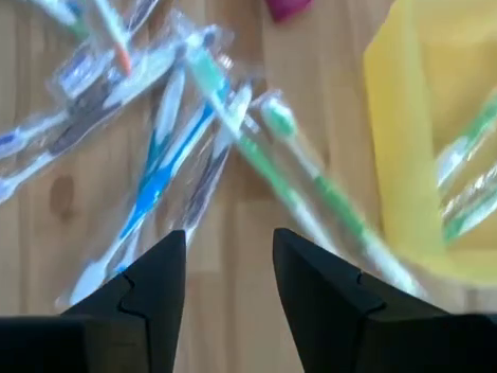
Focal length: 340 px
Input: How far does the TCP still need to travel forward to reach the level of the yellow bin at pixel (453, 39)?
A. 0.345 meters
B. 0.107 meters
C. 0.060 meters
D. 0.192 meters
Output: D.
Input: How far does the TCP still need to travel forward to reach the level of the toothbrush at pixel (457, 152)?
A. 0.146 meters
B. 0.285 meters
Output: A.
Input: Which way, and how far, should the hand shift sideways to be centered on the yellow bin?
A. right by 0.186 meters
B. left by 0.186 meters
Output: A.
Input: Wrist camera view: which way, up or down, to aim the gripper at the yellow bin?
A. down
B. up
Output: B.
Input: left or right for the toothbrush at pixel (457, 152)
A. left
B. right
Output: B.
